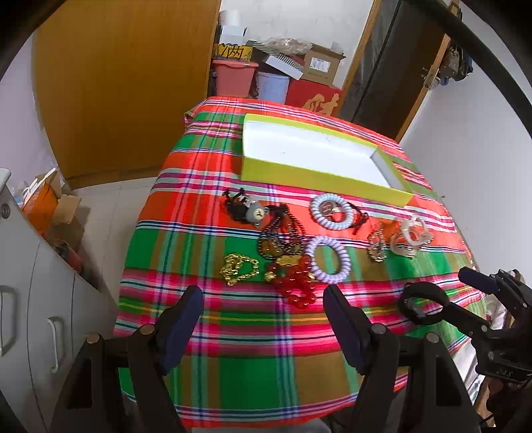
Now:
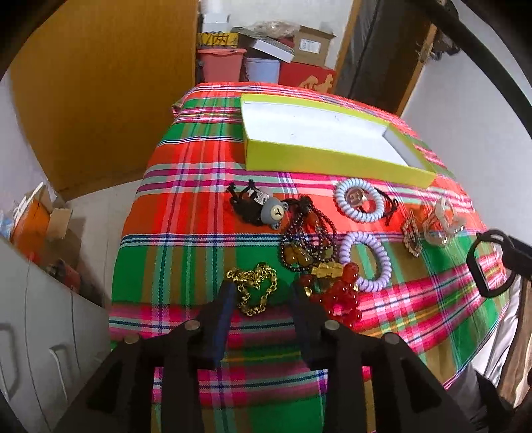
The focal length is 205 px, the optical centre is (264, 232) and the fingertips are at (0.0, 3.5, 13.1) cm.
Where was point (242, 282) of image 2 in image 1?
[228, 262]
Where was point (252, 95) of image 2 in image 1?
[255, 115]
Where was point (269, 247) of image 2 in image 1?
[251, 240]
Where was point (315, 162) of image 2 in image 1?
[298, 178]
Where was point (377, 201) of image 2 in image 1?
[348, 213]
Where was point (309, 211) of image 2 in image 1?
[284, 216]
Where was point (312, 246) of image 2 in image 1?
[283, 242]
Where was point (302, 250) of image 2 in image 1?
[275, 244]
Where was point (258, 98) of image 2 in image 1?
[260, 118]
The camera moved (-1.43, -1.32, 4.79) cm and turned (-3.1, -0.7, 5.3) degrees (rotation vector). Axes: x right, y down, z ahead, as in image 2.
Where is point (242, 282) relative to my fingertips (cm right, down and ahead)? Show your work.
In image 1: (228, 262)
Lens distortion: small
Corrected for the turn = (228, 262) rotated by (3.1, 0.7, -5.3) degrees = (233, 254)
Shift in y = 254 − 282 = -28 px
Pixels from centre = 254 − 232 = 22 px
Depth = (focal length × move down − pixels from centre × move ahead) ÷ shift = (205 × (-1.32) − 22 × 4.79) ÷ (-28) = (-270.6 − 105.38) ÷ (-28) = -375.98 ÷ (-28) = 13.4 cm
Right of the camera = (x − centre x) × depth ÷ focal length = (242 − 264) × 13.4 ÷ 205 = -1.4 cm
Down from the camera = (y − centre y) × depth ÷ focal length = (282 − 232) × 13.4 ÷ 205 = 3.3 cm
Offset = (right, down, depth) − fingertips = (-1.4, 3.3, 13.4) − (0.0, 3.5, 13.1) = (-1.4, -0.2, 0.3) cm
Is that point where the fingertips would close? yes
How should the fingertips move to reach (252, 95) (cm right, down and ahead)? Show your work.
In image 1: (255, 115)
Lens distortion: too large to triangulate
Depth by eye ≈ 24.9 cm
Right of the camera ≈ -1.7 cm
Down from the camera ≈ -20.0 cm
Offset = (right, down, depth) − fingertips = (-1.7, -20.0, 24.9) − (0.0, 3.5, 13.1) = (-1.7, -23.5, 11.8) cm
Is that point where the fingertips would close? no
